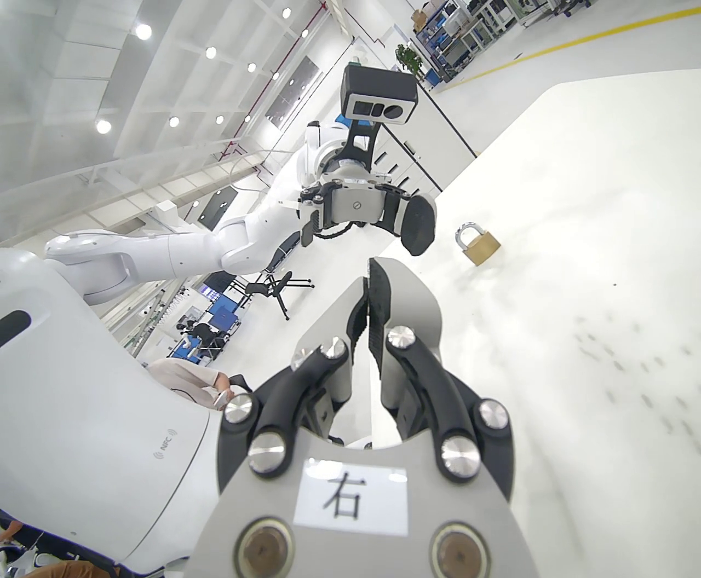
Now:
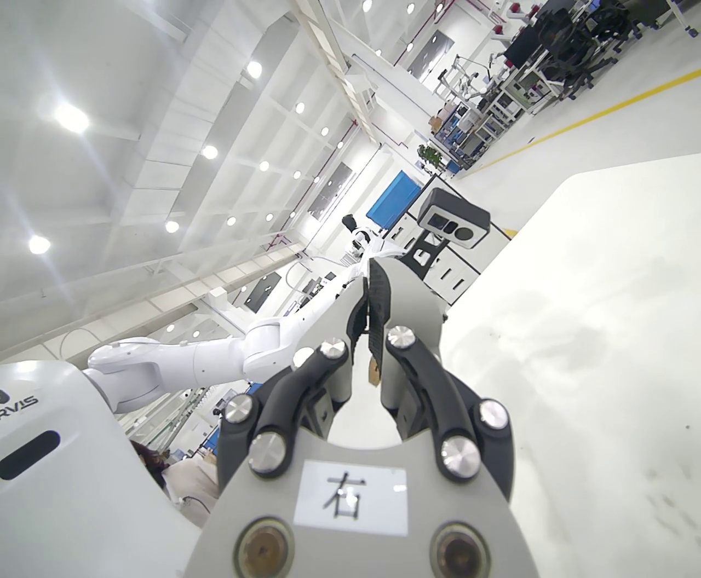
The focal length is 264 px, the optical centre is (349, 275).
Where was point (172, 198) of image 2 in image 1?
[100, 90]
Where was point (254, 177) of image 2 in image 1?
[199, 66]
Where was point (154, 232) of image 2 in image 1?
[83, 133]
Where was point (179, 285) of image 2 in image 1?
[121, 197]
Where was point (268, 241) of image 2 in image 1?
[220, 150]
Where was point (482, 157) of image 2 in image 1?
[465, 69]
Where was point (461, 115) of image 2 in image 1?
[448, 14]
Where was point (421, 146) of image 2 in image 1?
[401, 47]
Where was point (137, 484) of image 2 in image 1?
[120, 365]
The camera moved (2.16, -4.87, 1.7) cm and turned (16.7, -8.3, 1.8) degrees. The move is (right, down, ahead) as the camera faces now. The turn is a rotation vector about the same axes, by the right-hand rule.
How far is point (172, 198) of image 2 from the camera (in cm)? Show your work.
Same point in image 1: (100, 90)
Lens distortion: too large to triangulate
Estimated depth ≈ 365.9 cm
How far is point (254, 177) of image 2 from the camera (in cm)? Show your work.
Same point in image 1: (199, 66)
Lens distortion: too large to triangulate
Estimated depth ≈ 496.7 cm
